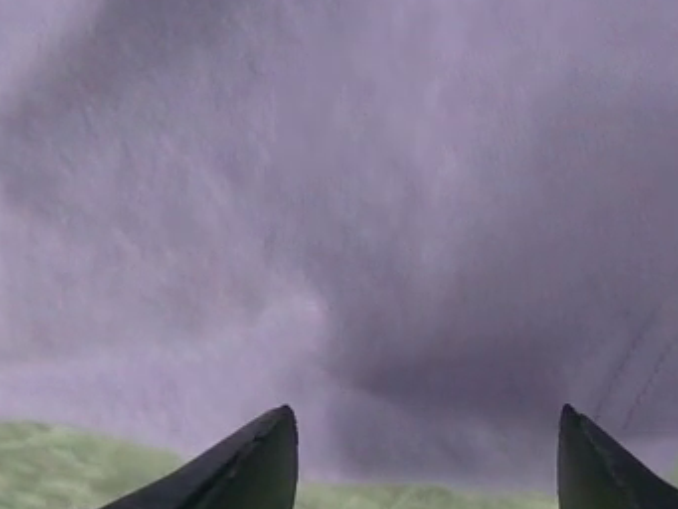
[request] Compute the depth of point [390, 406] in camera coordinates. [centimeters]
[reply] Around 18.4cm
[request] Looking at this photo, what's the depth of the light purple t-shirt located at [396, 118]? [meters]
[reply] Around 0.147m
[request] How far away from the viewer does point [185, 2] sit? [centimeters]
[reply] Around 15.0cm
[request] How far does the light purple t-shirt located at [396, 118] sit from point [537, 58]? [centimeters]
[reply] Around 2.8cm
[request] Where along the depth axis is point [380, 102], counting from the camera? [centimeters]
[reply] Around 14.6cm
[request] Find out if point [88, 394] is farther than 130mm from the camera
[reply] Yes
